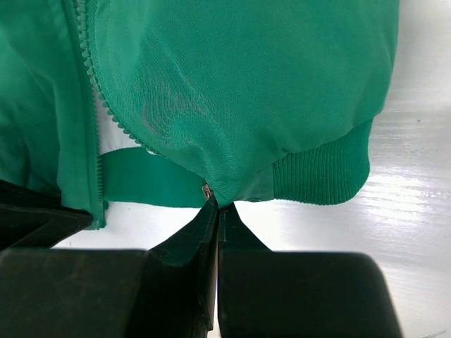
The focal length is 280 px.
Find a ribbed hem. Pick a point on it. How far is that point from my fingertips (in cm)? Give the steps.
Where the fingertips would meet: pixel (220, 202), depth ~ 14.9 cm
Ribbed hem: pixel (326, 175), depth ~ 14.7 cm
Ahead = object depth - fingertip depth = 14.7 - 14.9 = -0.2 cm
Right of the fingertips ~ 5.6 cm
Down from the fingertips ~ -1.4 cm
Total distance = sqrt(ahead**2 + right**2 + down**2) = sqrt((-0.2)**2 + 5.6**2 + (-1.4)**2) = 5.8 cm
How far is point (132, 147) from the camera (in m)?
0.23
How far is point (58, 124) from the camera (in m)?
0.23
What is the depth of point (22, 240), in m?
0.20
